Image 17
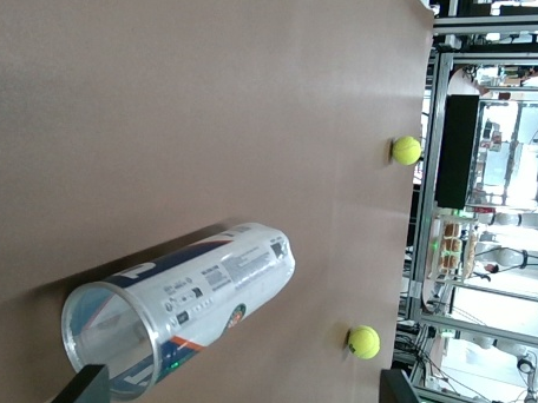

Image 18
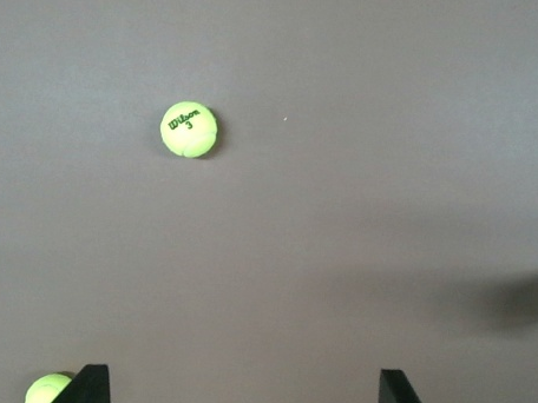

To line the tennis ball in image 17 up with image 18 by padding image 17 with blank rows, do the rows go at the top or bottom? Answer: Bottom.
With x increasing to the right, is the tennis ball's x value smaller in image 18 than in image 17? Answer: Yes.
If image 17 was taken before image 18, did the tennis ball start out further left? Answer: No.
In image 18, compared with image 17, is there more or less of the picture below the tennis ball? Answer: More.
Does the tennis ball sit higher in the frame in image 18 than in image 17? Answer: Yes.
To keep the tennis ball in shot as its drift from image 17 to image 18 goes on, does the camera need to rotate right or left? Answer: Left.
